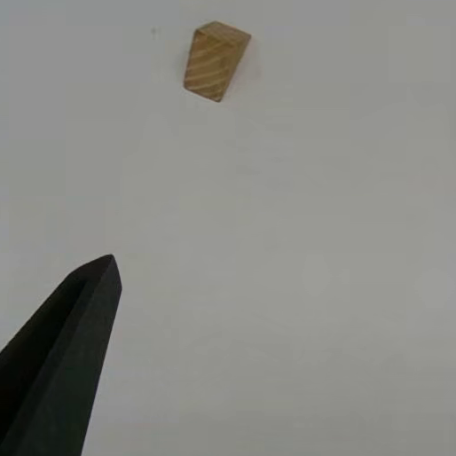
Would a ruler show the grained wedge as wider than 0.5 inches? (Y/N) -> Y
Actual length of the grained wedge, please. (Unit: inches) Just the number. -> 1.7
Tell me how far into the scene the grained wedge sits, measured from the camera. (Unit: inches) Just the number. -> 12.8
